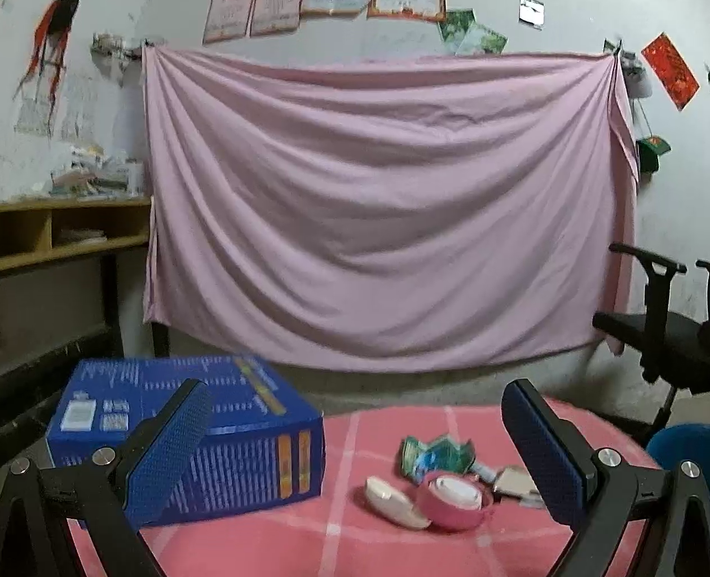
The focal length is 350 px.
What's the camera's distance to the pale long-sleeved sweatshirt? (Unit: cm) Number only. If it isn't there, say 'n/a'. n/a
Locate the crumpled green wrapper with one point. If it isn't there, say 'n/a'. (433, 456)
Give a pixel on a pink tape roll, and its distance along the optical axis in cm. If it isn't there, say 'n/a'. (456, 499), 19.7 centimetres
the depth at the pink checked tablecloth at pixel (329, 568)? (Unit: cm) Number only. If it isn't there, say 'n/a'. 15.4
